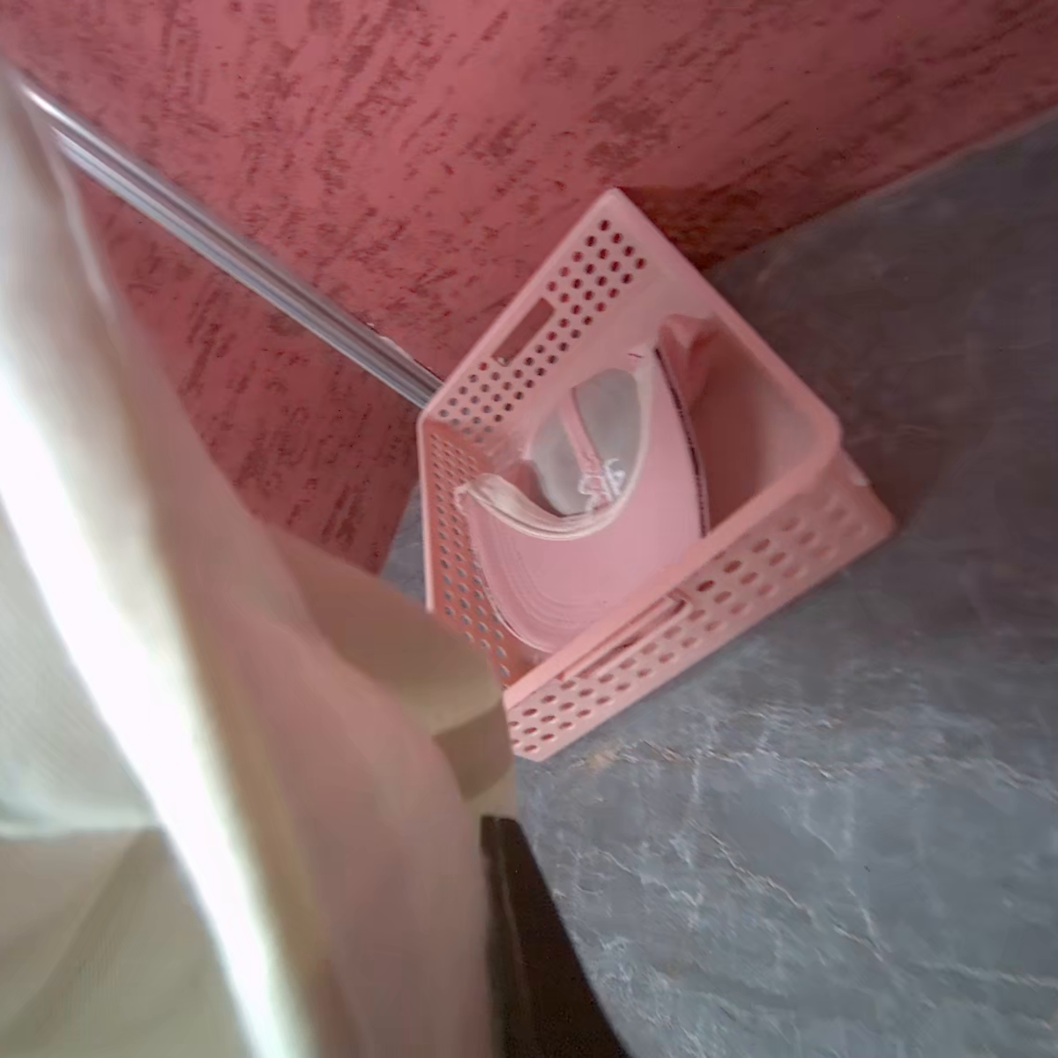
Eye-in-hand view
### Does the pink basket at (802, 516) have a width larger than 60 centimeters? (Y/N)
N.

